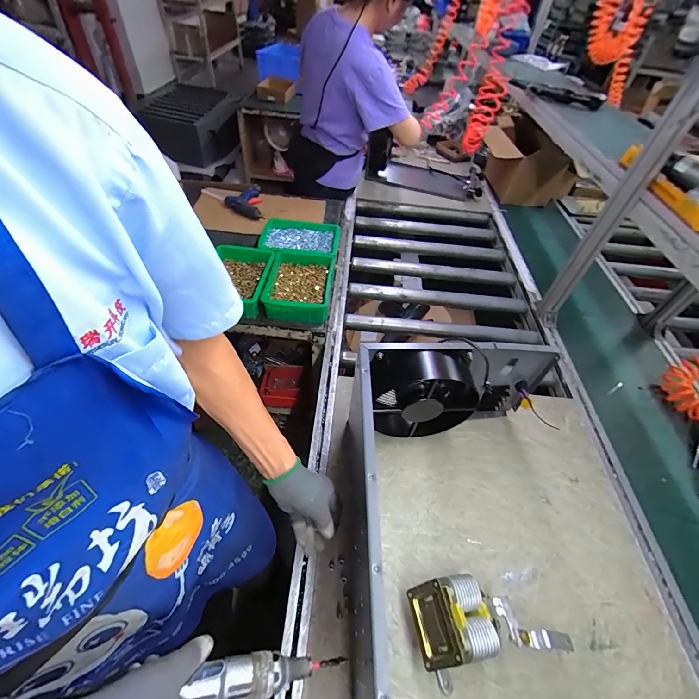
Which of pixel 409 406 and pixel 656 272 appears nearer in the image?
pixel 409 406

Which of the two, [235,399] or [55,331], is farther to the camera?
[235,399]

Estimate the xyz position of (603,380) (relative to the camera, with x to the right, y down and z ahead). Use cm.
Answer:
(72.8, 8.8, 98.8)

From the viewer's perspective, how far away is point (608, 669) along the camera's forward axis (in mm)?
523

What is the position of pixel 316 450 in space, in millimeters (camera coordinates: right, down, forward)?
(-71, 217, 738)

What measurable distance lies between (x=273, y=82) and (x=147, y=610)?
2658 mm

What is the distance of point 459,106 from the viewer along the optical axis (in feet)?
5.789

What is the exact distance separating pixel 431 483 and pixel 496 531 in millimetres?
140

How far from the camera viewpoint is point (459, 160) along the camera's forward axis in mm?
1736

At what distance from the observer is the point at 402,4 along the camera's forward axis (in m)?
1.015

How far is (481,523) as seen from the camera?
25.81 inches

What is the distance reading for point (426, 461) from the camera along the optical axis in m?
0.730

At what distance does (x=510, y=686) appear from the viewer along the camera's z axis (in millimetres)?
504

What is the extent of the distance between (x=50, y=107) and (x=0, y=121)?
2.3 cm

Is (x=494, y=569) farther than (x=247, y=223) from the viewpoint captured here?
No

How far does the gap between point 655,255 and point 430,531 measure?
4.450ft

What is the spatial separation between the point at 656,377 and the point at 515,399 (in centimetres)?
49.2

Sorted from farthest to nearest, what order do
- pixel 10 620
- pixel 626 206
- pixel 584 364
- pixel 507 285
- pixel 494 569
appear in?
pixel 507 285
pixel 584 364
pixel 626 206
pixel 494 569
pixel 10 620

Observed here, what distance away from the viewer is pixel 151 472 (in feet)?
0.993

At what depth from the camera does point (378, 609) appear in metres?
0.354

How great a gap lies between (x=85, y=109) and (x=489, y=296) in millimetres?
1122

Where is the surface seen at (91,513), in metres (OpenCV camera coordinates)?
(-0.204, 0.130, 0.273)

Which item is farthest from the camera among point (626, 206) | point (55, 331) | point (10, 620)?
point (626, 206)
